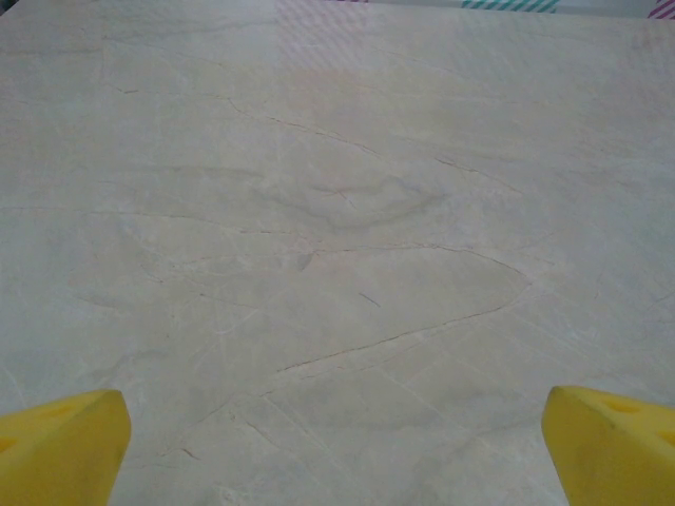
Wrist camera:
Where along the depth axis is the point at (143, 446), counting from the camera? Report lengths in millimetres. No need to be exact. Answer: 139 millimeters
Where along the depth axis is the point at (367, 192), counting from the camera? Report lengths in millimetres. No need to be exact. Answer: 217 millimeters
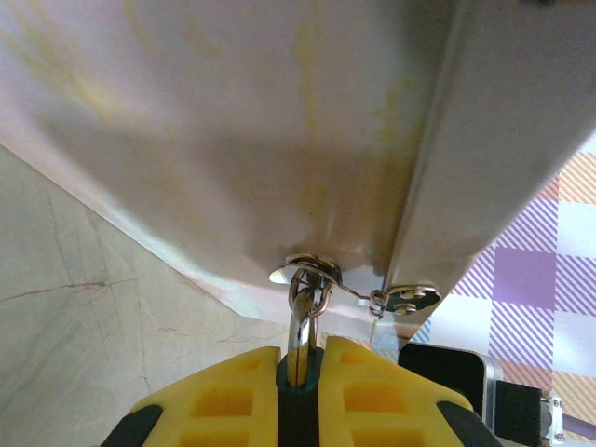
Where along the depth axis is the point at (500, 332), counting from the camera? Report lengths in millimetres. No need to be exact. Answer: 562 millimeters
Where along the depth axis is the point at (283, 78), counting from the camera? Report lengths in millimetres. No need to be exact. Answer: 41 millimeters
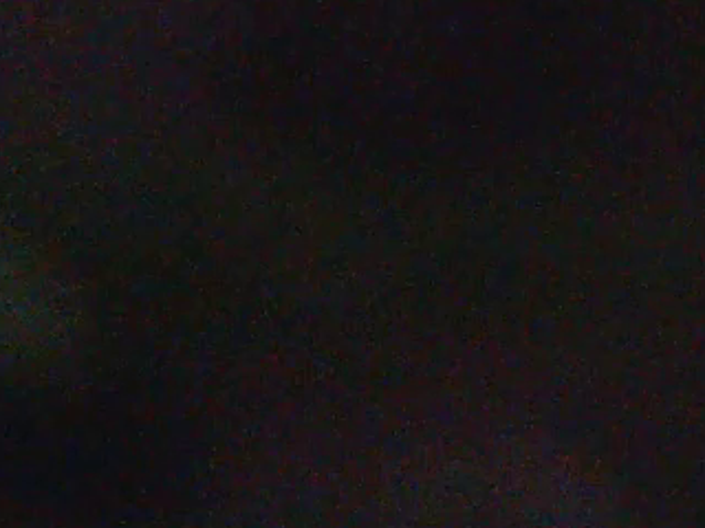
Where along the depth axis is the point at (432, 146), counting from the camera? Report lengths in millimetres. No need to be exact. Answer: 20 millimeters
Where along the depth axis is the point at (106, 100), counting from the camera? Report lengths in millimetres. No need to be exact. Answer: 20 millimeters
